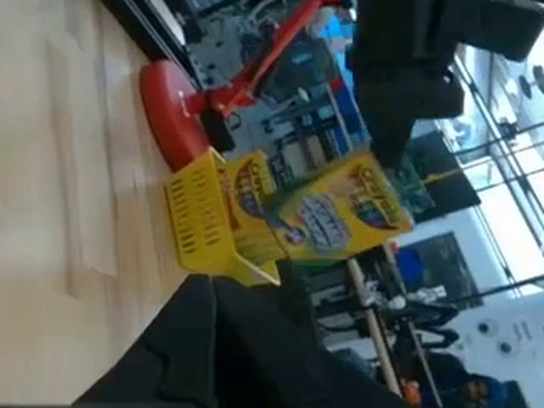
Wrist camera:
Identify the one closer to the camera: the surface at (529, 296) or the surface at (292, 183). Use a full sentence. Between the surface at (529, 296) and the surface at (292, 183), the one closer to the camera is the surface at (292, 183).
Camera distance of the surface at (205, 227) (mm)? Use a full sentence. The camera is separated from the surface at (205, 227) by 496 mm.
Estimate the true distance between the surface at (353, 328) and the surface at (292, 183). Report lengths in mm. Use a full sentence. distance from the surface at (353, 328) to the surface at (292, 183) is roughly 3070 mm
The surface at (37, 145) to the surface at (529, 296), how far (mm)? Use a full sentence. distance from the surface at (37, 145) to the surface at (529, 296) is roughly 3777 mm
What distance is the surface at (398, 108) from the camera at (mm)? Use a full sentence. Looking through the camera, the surface at (398, 108) is about 377 mm away.
